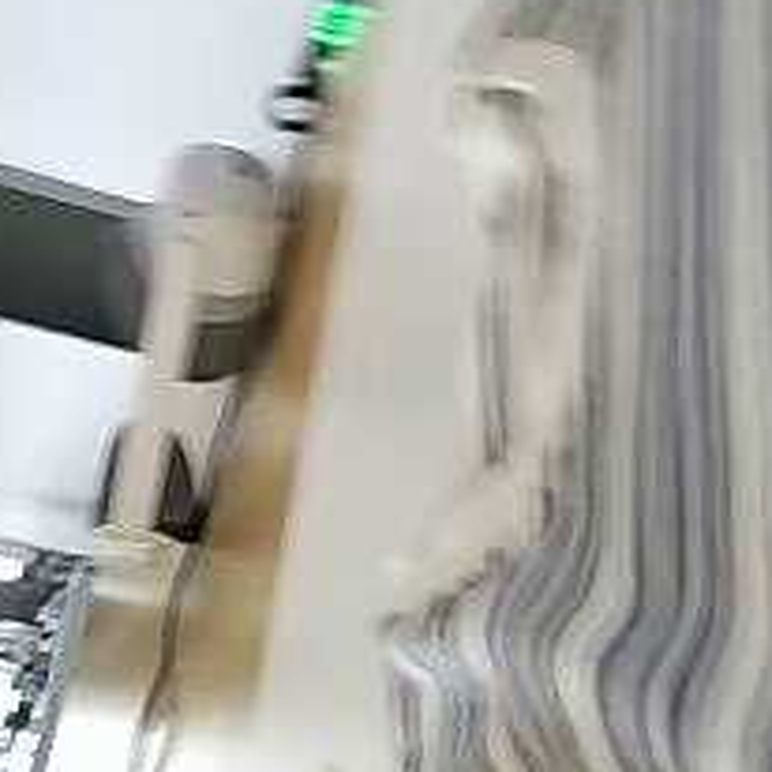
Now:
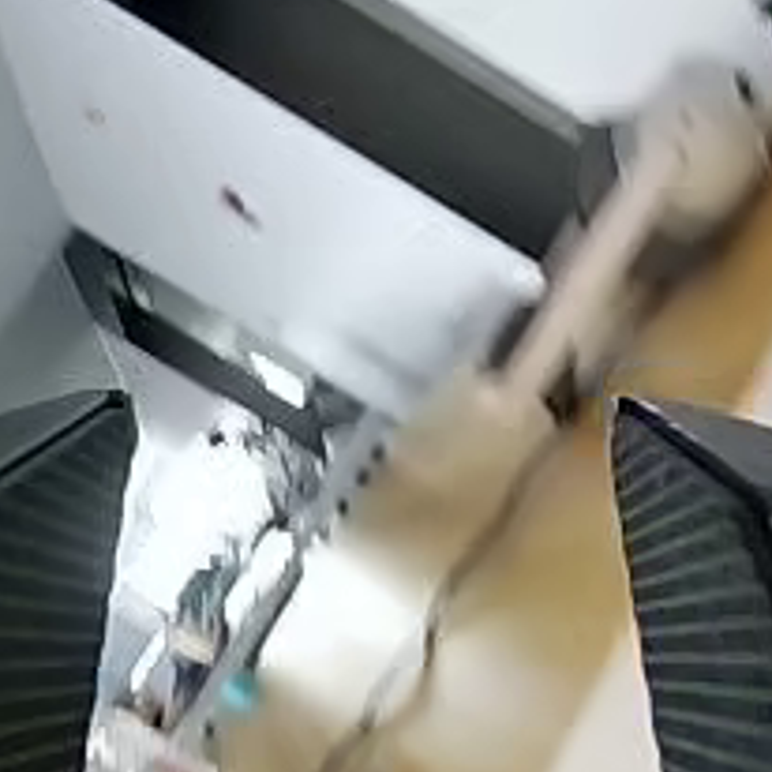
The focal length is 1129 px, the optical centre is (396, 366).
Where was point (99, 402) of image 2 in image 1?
on the gripper
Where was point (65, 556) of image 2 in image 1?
on the gripper
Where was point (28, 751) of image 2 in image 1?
on the gripper
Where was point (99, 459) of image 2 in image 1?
on the gripper
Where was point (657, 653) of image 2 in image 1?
on the gripper
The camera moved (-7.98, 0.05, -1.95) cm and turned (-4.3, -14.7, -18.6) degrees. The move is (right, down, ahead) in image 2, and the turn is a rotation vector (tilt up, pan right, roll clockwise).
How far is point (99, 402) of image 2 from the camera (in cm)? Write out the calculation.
In image 1: it moves with the camera, so can't triangulate
Estimated depth ≈ 9.4 cm
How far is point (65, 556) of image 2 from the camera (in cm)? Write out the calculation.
In image 1: it moves with the camera, so can't triangulate
Estimated depth ≈ 8.6 cm
